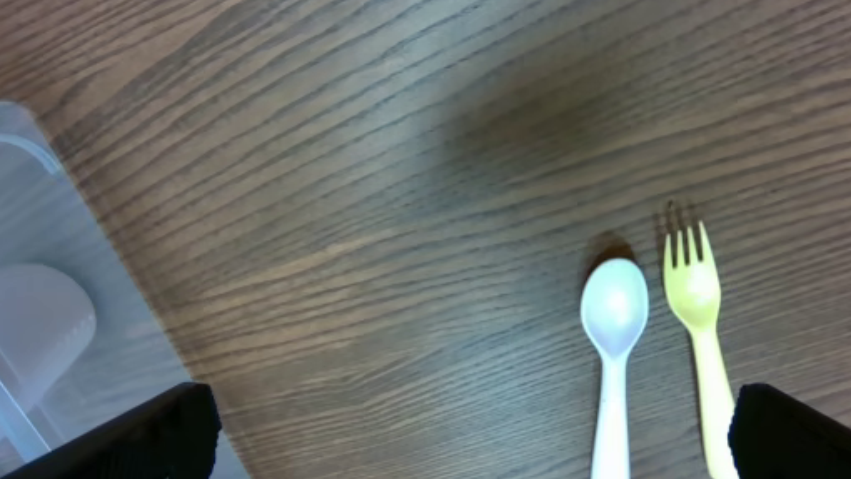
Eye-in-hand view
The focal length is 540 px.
If this image were split down the middle into two tiles, which tile would lack the yellow fork seen at [696, 334], left or right?
[A] right [B] left
-> [B]
Taking rightward in the camera view as positive, is the sideways position of the white spoon seen at [614, 369] minus that of the gripper negative or positive?
[A] positive [B] negative
-> [A]
